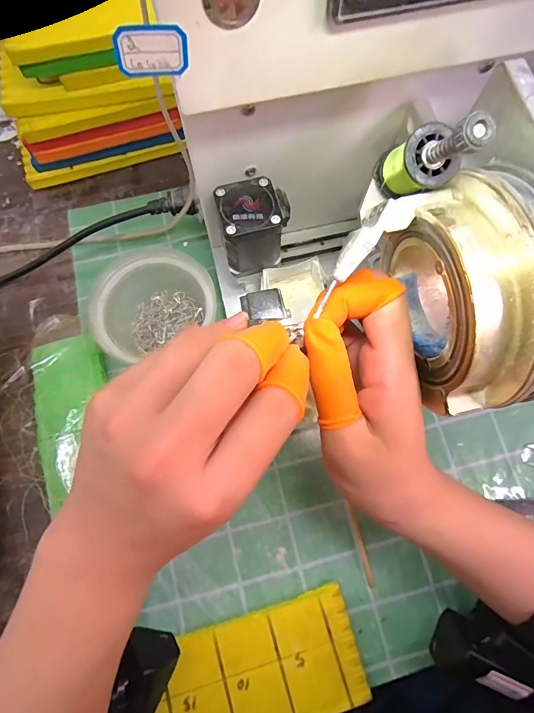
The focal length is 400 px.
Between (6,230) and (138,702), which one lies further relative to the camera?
(6,230)

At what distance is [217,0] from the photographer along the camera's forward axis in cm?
14.5

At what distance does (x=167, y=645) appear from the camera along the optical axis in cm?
25.1

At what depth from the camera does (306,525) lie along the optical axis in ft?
1.033

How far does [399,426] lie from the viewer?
0.198 meters

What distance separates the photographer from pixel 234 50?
0.164 meters

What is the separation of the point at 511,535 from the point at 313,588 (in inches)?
5.80

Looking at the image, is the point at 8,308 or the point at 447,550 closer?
the point at 447,550

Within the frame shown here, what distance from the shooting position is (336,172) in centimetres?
31.1

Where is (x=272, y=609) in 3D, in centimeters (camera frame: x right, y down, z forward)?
(0.4, 18.6, 29.1)

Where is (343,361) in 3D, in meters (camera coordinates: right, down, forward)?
(0.039, 0.003, 0.202)

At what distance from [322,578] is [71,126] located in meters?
0.441

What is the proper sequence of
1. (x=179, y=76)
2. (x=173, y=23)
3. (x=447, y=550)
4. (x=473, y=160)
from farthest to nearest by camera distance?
(x=447, y=550) > (x=473, y=160) > (x=179, y=76) > (x=173, y=23)

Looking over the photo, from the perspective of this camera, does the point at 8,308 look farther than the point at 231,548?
Yes

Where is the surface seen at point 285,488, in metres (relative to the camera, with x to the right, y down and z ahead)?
(0.015, 0.107, 0.322)

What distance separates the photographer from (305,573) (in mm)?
305

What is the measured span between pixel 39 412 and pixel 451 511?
31.2 cm

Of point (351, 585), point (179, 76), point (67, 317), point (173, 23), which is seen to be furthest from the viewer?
point (67, 317)

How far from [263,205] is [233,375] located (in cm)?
16.4

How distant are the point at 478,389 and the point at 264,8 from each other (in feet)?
0.632

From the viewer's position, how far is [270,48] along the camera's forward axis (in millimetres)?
168

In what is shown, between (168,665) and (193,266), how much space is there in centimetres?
27.6

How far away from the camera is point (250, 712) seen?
272mm
